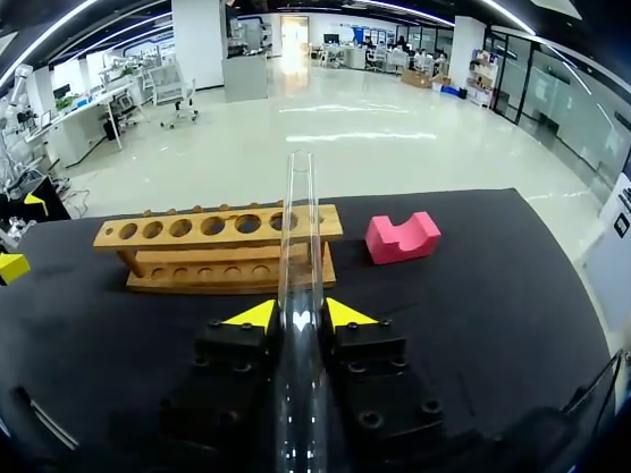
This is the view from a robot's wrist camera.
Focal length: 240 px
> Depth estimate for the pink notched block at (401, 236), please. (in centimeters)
around 26.7 cm
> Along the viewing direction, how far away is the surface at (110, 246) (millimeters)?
around 162 mm
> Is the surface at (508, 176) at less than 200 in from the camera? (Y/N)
Y
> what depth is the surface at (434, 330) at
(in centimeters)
around 21.3 cm
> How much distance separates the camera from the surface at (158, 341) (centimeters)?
around 18.6 cm
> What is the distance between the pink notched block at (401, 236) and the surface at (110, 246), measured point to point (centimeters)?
around 30.7 cm
